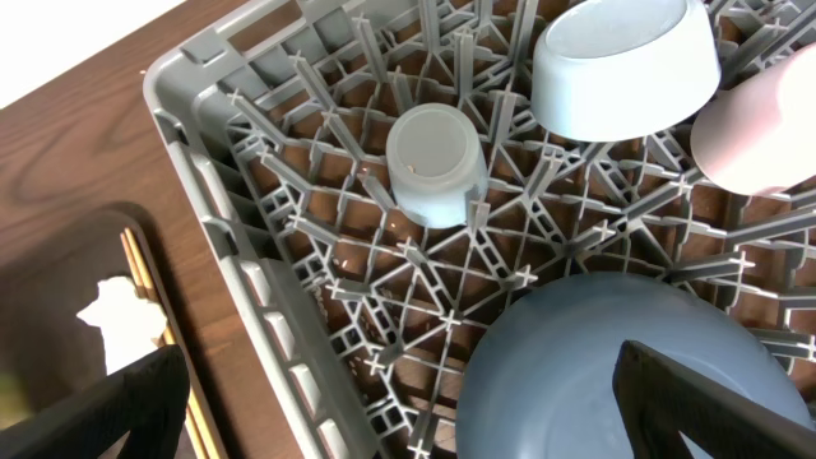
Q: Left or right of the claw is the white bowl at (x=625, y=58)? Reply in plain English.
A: To bring the tool in line with the white bowl at (x=625, y=58), nudge it right.
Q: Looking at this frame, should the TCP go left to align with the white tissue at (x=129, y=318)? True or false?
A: true
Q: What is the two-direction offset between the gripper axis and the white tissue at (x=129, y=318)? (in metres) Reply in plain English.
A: To line the gripper up with the white tissue at (x=129, y=318) in its own frame, it should move 0.241 m to the left and 0.149 m down.
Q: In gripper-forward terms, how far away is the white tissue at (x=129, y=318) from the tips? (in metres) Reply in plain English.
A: Moving straight along its axis, the tool tip reaches the level of the white tissue at (x=129, y=318) after 0.219 m.
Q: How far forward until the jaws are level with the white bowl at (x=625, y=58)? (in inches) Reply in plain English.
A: Looking down the gripper's axis, the fingertips are behind the white bowl at (x=625, y=58) by 7.1 in.
